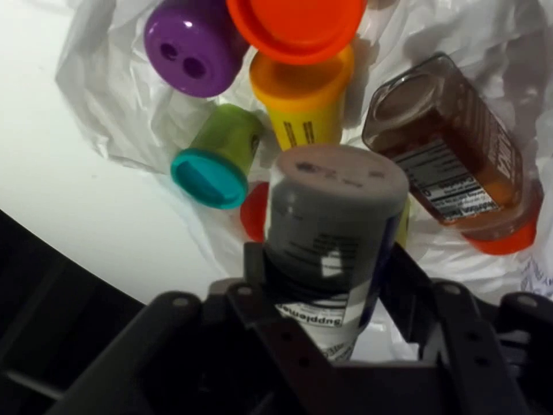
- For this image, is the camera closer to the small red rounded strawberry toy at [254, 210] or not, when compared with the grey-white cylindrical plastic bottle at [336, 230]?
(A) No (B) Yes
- A
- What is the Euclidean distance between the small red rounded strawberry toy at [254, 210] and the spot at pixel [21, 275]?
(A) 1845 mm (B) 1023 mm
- A
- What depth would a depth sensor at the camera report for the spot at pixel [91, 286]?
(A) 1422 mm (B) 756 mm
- A
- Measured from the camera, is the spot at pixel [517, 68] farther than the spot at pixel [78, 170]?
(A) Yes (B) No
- B
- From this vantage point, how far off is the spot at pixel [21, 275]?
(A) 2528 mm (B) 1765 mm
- B
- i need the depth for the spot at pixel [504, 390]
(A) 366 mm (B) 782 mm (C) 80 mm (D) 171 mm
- C
